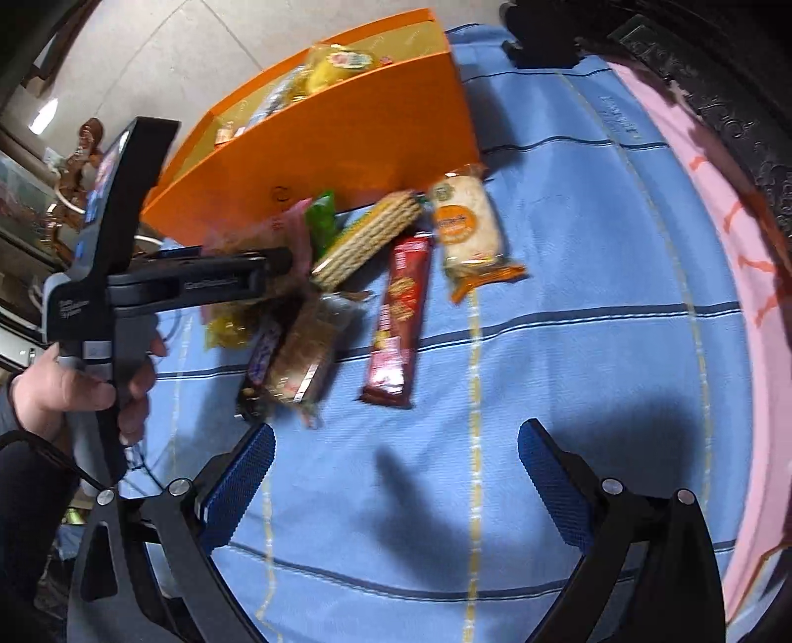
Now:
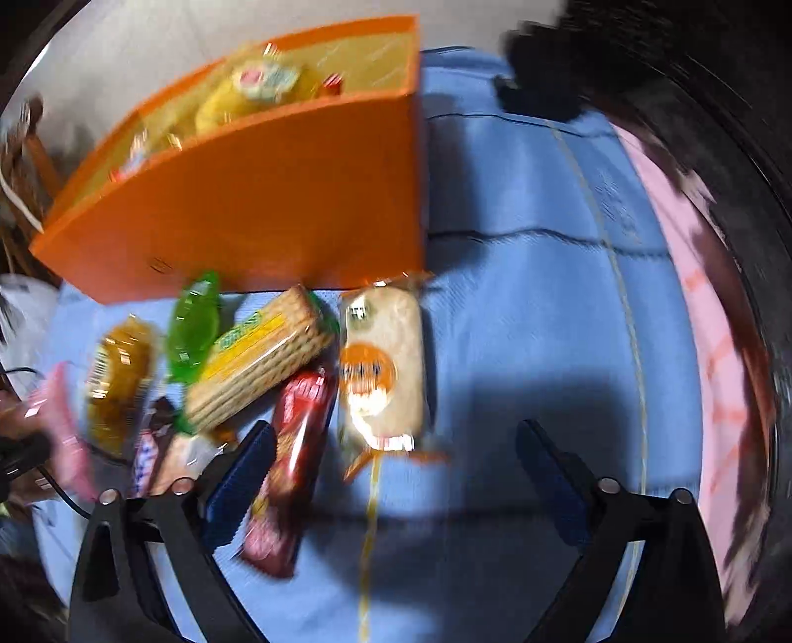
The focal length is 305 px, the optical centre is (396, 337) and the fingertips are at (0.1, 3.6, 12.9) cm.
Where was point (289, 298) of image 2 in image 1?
[388, 196]
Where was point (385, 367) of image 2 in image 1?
[468, 215]
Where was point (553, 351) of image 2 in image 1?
[586, 209]
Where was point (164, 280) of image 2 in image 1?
[281, 211]
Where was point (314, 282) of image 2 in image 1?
[402, 191]
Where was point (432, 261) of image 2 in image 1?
[487, 166]
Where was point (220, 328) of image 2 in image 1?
[337, 229]
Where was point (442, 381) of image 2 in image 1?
[510, 229]
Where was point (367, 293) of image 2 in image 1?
[443, 180]
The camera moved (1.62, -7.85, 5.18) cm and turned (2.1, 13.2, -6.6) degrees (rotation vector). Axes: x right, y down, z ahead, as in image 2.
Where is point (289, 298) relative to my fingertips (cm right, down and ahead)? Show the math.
In image 1: (388, 196)
Lens distortion: too large to triangulate
Estimated depth ~ 14.3 cm
Right of the camera ~ -5.3 cm
Down from the camera ~ -1.9 cm
Offset = (right, down, depth) - fingertips = (-5.3, -1.9, 14.3) - (0.1, 3.6, 12.9) = (-5.4, -5.5, 1.4) cm
Between the fingers? no
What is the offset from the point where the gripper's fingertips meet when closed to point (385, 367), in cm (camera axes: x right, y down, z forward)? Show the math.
In image 1: (468, 215)
Lens distortion: too large to triangulate
Estimated depth ~ 13.1 cm
Right of the camera = (x - centre x) * depth / focal length = (385 - 396) * 13.1 / 305 = -0.5 cm
Down from the camera = (y - centre y) * depth / focal length = (367 - 337) * 13.1 / 305 = 1.3 cm
Offset = (right, down, depth) - fingertips = (-0.5, 1.3, 13.1) - (0.1, 3.6, 12.9) = (-0.6, -2.3, 0.2) cm
Between the fingers? no
